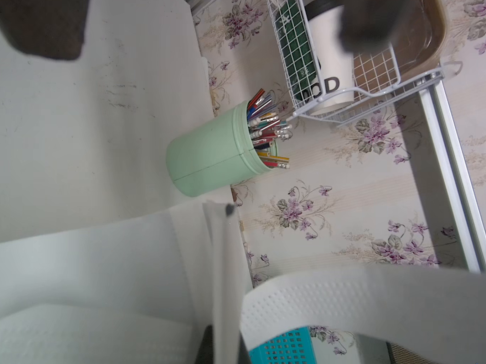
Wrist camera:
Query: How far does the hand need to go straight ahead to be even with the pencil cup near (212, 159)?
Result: Still 27.8 cm.
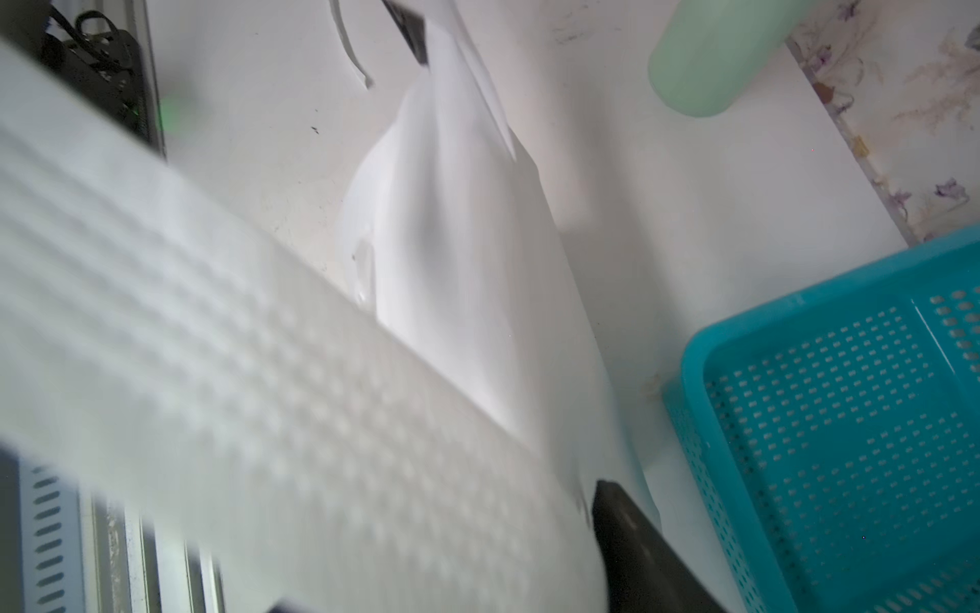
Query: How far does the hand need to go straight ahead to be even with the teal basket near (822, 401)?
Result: Still 18.7 cm.
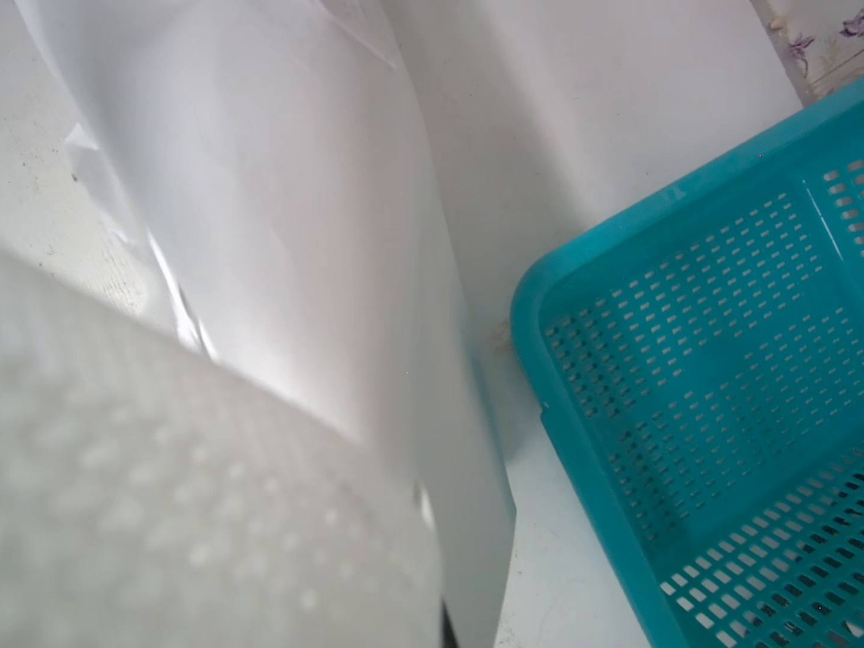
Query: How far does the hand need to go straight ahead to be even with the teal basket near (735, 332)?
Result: Still 22.6 cm.
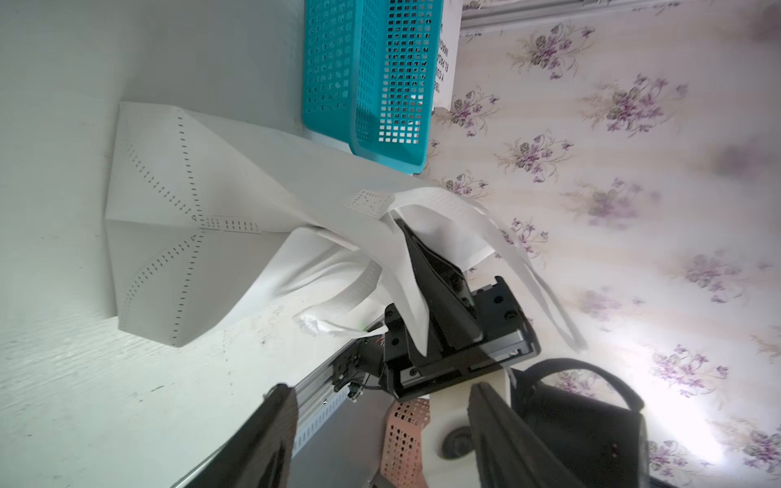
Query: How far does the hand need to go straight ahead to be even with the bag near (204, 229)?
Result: Still 11.6 cm.
